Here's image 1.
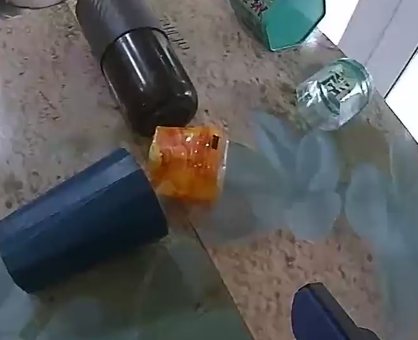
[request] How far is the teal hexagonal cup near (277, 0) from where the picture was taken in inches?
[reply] 16.7 inches
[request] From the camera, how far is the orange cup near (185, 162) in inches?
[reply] 11.9 inches
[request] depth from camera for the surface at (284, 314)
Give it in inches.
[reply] 12.4 inches
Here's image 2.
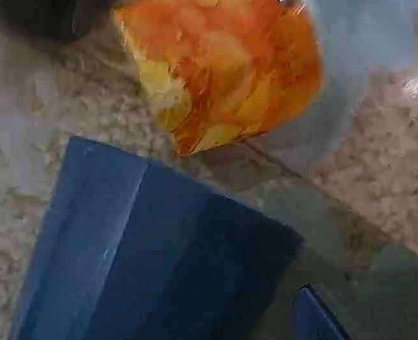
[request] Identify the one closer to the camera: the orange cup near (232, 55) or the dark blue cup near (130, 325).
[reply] the dark blue cup
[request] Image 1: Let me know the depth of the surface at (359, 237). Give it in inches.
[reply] 14.6 inches
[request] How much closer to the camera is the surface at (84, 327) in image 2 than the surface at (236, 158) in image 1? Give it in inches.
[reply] 12.1 inches
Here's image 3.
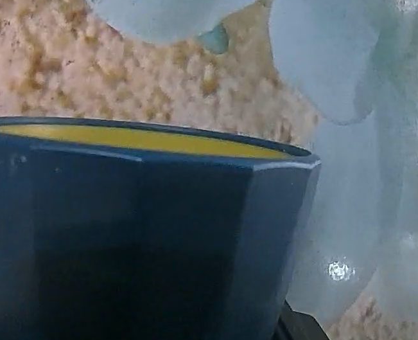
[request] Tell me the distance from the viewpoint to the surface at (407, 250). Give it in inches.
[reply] 7.3 inches
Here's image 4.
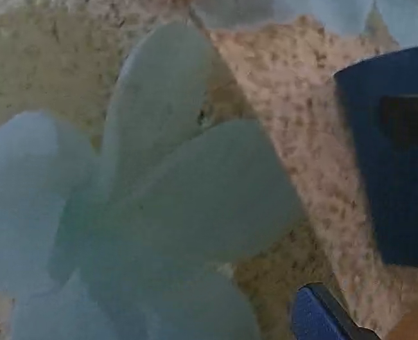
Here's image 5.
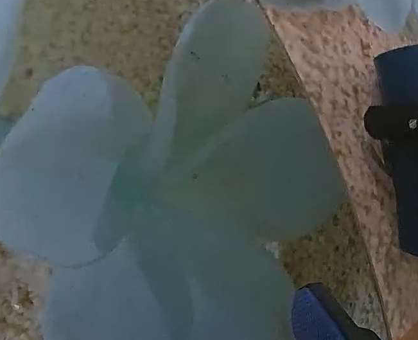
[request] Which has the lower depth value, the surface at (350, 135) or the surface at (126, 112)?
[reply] the surface at (126, 112)
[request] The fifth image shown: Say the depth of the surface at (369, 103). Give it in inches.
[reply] 9.2 inches
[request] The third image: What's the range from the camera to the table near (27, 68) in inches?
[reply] 4.3 inches
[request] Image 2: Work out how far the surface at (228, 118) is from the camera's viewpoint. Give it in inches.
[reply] 4.9 inches
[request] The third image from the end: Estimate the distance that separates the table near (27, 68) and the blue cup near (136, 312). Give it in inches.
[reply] 3.4 inches
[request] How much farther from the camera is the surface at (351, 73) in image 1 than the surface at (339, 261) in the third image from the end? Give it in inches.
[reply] 9.3 inches
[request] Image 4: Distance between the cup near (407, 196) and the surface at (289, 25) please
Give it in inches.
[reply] 5.0 inches
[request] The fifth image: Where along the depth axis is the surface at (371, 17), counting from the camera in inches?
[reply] 9.7 inches
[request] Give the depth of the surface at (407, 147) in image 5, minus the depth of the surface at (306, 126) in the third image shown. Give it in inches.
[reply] 1.8 inches
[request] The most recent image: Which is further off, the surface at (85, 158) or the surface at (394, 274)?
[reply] the surface at (394, 274)
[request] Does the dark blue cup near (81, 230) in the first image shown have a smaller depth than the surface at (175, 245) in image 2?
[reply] nope
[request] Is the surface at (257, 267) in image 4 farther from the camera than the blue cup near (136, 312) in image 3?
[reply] yep
